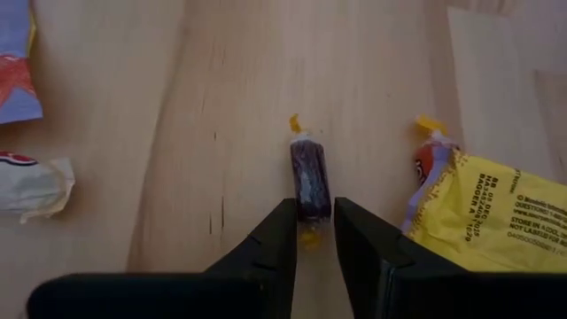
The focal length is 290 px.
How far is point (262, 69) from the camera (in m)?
0.130
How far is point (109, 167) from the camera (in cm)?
10.8
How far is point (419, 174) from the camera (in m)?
0.124
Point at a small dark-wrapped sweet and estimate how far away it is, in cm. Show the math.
Pixel: (309, 174)
Endpoints: (305, 132), (318, 243)
Size in the image = sqrt((318 - 305)**2 + (243 - 132)**2) = 112 px
Real size ~ 4.5 cm
Depth = focal length * real size / size in the image = 290 * 4.5 / 112 = 11.7 cm
